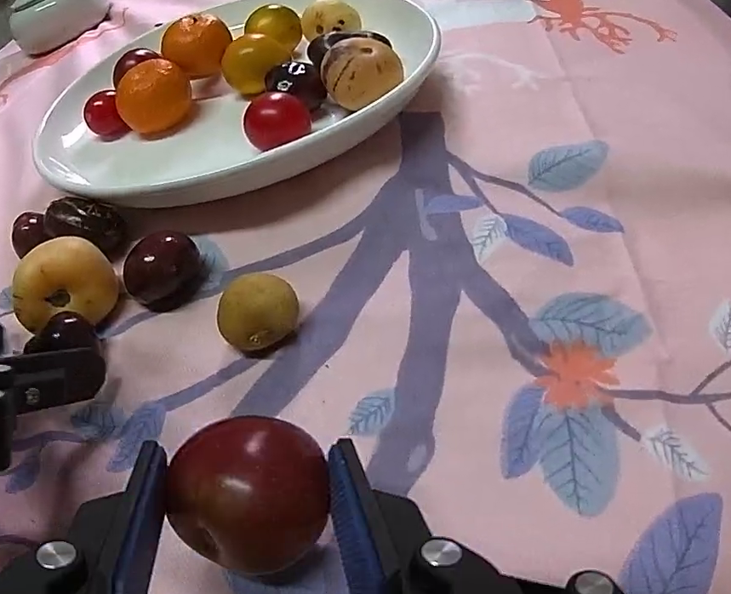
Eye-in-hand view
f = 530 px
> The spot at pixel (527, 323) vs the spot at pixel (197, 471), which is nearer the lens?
the spot at pixel (197, 471)
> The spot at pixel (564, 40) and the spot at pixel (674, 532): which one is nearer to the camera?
the spot at pixel (674, 532)
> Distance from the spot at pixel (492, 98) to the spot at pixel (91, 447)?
~259 mm
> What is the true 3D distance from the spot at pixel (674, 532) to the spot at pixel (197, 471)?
~130 mm
